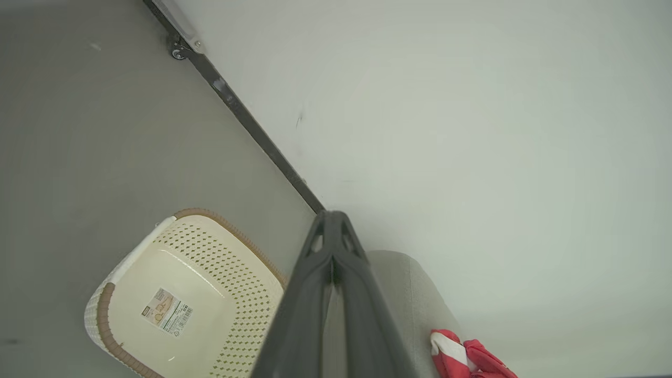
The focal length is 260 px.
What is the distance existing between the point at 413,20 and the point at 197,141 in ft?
2.023

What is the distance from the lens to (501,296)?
1.128 metres

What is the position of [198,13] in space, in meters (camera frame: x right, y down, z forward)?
(-0.366, -0.453, 0.663)

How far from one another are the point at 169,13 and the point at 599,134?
45.61 inches

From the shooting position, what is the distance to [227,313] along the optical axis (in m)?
0.549

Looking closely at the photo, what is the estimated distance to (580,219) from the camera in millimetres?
800

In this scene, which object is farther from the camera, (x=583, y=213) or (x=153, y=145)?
(x=583, y=213)

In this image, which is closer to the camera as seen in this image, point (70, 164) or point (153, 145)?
point (70, 164)

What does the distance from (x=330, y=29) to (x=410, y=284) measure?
68.7cm

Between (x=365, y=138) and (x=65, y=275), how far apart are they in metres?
0.724

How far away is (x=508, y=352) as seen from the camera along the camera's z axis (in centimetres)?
141.5

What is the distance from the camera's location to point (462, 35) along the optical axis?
59.6cm

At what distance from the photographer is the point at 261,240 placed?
728mm

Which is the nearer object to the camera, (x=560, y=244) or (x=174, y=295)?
(x=174, y=295)

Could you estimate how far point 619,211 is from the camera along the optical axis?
0.747m

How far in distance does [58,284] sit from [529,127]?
1042mm

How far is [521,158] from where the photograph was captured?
73.8cm

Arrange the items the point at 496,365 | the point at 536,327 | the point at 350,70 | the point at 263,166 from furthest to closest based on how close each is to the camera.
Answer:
the point at 536,327
the point at 263,166
the point at 350,70
the point at 496,365

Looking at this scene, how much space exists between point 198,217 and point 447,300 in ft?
3.949

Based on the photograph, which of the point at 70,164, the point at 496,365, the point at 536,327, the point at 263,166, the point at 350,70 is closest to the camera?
the point at 70,164

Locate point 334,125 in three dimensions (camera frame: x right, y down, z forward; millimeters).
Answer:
(-3, -179, 796)

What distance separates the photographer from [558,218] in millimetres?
819

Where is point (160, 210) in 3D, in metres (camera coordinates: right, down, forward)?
(-0.365, 0.057, 0.528)
